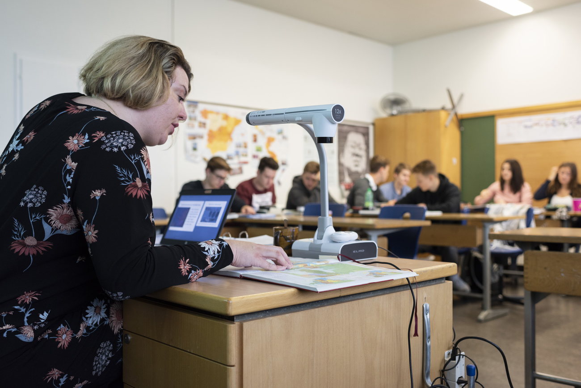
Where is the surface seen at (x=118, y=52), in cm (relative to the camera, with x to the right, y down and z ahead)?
(-36, -29, 100)

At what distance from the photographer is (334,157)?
23.3 feet

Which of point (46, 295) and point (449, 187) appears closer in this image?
point (46, 295)

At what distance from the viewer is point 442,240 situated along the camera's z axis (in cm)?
400

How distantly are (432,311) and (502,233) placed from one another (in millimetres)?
1205

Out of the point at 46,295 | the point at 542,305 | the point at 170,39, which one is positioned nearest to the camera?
the point at 46,295

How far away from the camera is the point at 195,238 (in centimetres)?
186

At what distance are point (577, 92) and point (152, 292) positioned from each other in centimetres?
678

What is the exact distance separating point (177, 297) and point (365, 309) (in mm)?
397

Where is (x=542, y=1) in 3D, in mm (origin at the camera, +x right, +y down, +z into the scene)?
(3209, -2453, 6137)

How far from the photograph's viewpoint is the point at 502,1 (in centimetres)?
603

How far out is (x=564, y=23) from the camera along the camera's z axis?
632 centimetres

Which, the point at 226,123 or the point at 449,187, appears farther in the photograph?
the point at 226,123

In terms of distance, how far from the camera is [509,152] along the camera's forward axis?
6754mm

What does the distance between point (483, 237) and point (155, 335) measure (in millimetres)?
3293

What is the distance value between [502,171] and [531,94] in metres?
1.22

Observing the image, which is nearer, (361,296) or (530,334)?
(361,296)

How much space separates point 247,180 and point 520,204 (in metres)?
3.08

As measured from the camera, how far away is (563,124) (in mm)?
6266

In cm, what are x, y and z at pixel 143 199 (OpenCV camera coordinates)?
(-26, 1, 87)

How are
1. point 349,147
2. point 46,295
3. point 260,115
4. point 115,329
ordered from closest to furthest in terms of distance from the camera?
point 46,295, point 115,329, point 260,115, point 349,147

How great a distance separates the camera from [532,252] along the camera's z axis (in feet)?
6.35

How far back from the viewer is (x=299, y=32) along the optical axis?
676 centimetres
